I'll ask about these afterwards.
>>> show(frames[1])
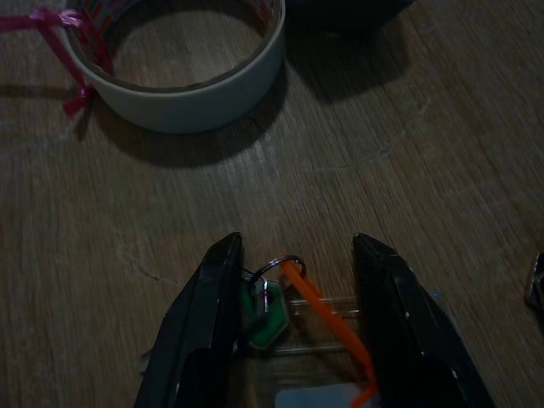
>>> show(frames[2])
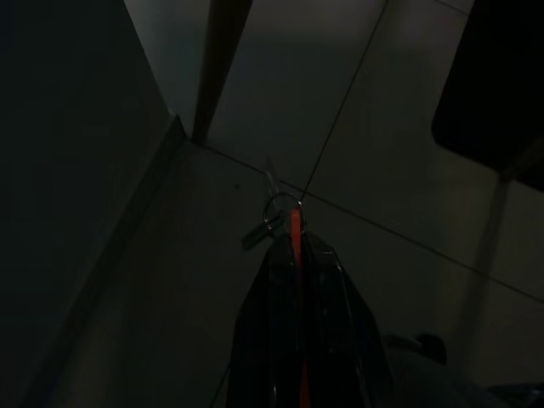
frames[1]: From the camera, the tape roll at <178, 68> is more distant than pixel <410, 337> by 6.2 cm.
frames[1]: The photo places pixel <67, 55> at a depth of 12.1 cm.
